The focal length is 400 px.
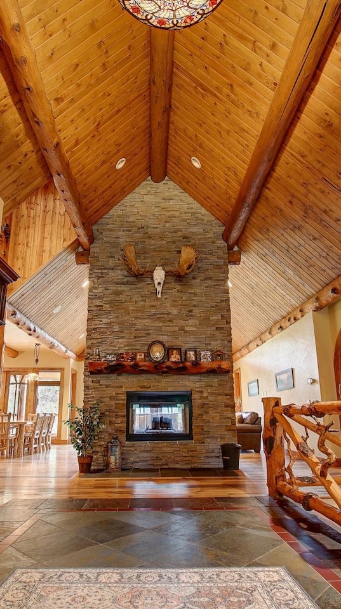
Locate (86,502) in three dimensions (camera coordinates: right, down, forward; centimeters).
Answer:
(-84, 197, 403)

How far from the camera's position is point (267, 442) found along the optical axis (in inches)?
164

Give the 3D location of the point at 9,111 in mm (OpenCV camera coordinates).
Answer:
(-1604, -1925, 3924)

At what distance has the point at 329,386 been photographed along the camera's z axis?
7.01 metres

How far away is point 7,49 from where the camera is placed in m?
3.17

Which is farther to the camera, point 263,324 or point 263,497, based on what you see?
point 263,324

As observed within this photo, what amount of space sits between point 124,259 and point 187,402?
2574 millimetres

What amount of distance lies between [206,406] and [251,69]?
4.69 meters

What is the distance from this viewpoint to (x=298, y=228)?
5.77 m

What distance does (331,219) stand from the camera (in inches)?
203

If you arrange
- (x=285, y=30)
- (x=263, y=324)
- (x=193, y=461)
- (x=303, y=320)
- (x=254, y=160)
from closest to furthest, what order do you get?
1. (x=285, y=30)
2. (x=254, y=160)
3. (x=193, y=461)
4. (x=303, y=320)
5. (x=263, y=324)

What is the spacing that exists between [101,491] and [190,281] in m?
3.65

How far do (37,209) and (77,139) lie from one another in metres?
1.93

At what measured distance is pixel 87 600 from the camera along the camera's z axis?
6.55 ft

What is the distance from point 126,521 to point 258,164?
3.99m

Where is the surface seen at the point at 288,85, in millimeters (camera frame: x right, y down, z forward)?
(1099, -2043, 3671)

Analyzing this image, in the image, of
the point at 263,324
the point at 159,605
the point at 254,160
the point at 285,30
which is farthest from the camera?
the point at 263,324

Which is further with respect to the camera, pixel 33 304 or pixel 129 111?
pixel 33 304

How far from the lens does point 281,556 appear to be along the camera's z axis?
98.9 inches

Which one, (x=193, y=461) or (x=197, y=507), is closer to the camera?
(x=197, y=507)

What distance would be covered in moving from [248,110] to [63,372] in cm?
1087

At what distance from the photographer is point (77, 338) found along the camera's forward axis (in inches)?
482

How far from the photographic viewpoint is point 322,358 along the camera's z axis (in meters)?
7.16
